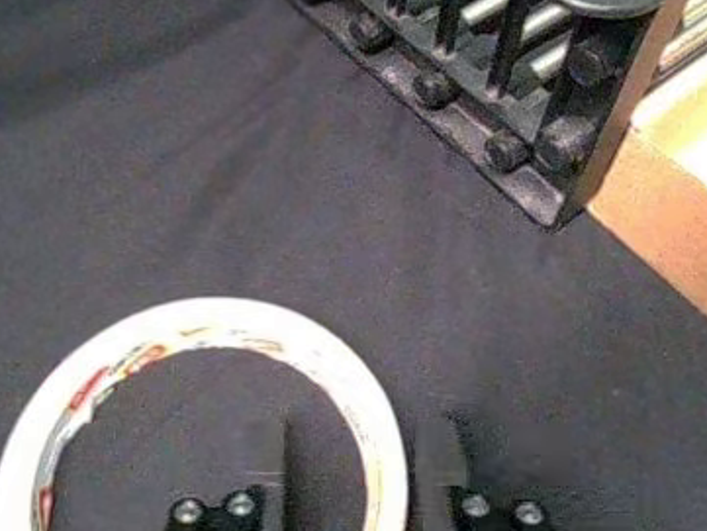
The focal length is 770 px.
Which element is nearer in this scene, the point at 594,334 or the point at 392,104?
the point at 594,334

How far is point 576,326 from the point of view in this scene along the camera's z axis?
8.20 inches

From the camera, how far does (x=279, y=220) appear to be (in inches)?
8.82

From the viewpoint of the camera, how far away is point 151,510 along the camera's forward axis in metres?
0.180

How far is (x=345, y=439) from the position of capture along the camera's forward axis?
0.623 ft

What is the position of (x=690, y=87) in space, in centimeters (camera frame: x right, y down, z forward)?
(8.8, -4.7, 20.1)

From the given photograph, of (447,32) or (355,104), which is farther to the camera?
(355,104)

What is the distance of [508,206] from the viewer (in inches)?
9.00

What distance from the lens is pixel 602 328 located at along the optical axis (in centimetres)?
20.8

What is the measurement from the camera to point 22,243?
0.715 ft

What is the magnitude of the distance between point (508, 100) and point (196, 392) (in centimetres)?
11.9

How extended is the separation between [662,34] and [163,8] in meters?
0.179

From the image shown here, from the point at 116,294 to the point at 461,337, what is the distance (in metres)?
0.094

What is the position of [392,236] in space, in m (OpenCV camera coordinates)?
(0.011, -0.009, 0.222)

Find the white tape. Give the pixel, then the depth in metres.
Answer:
(87, 400), 0.189 metres

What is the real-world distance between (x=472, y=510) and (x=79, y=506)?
0.295ft

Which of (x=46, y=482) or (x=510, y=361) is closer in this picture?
(x=46, y=482)

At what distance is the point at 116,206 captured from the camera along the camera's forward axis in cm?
22.5
